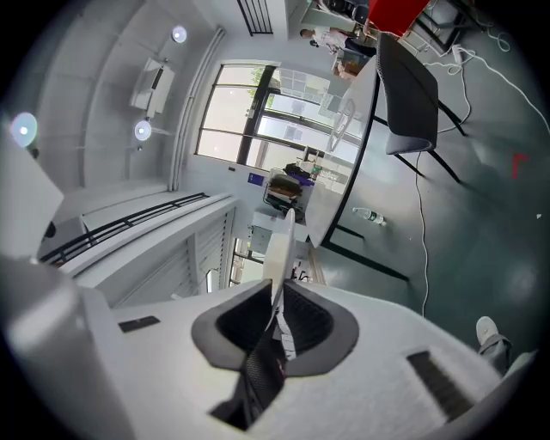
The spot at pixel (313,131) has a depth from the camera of 11.9 ft.
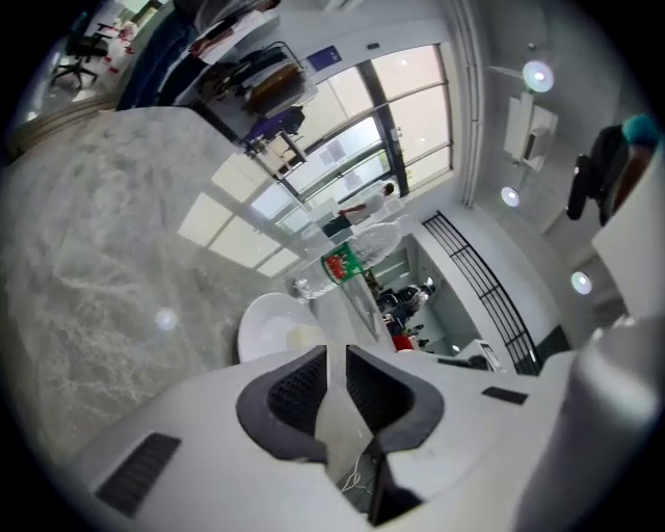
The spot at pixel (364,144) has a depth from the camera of 10.0 ft.
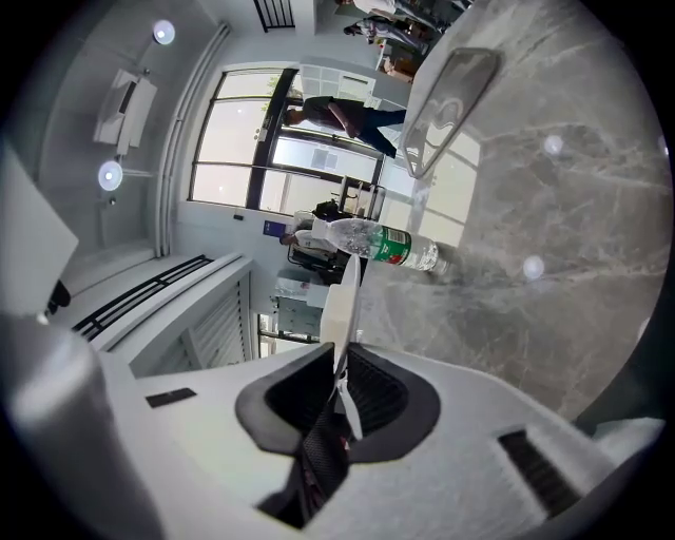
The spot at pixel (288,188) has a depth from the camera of 10.9 ft.
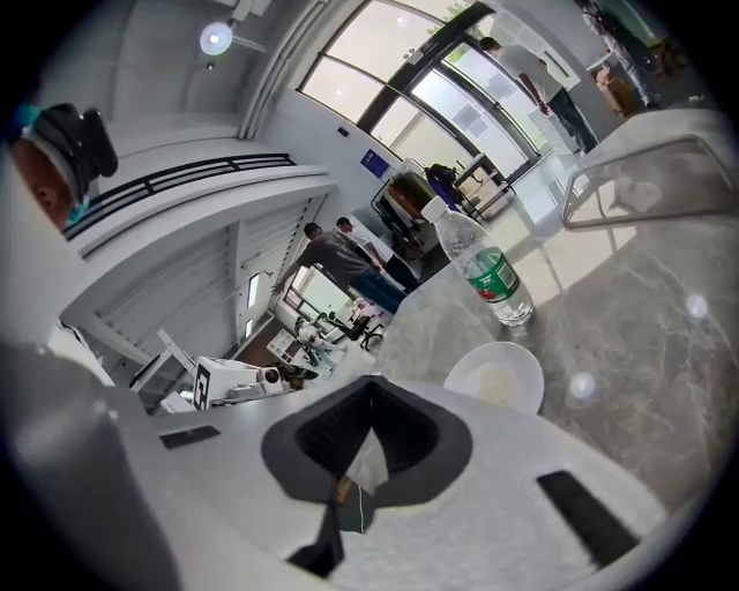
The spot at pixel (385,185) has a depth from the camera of 9.4 ft.
